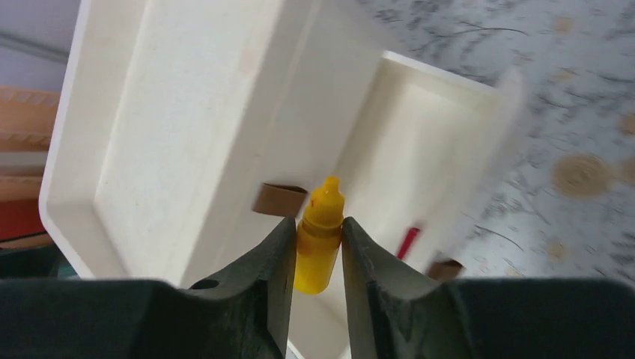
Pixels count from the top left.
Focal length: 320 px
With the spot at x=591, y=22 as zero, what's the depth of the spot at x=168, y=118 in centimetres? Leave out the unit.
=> -4.6
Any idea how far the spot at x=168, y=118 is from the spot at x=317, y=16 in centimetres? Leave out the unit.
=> 13.1
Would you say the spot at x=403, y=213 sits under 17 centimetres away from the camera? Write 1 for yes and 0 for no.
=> 0
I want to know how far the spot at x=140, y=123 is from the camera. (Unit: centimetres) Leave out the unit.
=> 25.9
